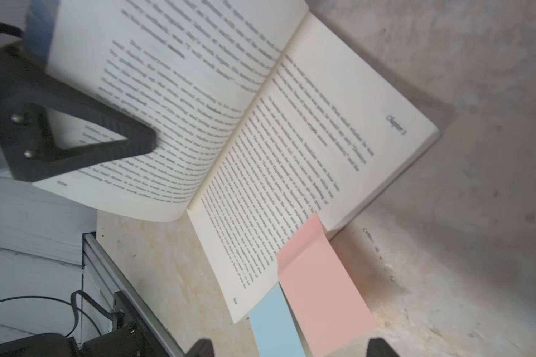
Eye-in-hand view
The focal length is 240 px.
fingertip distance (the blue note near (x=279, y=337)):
10.7 cm.
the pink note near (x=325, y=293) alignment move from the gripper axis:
2.1 cm to the right, 2.9 cm down.
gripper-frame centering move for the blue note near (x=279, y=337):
0.9 cm to the left, 8.6 cm down.
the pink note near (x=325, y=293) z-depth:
15.3 cm.
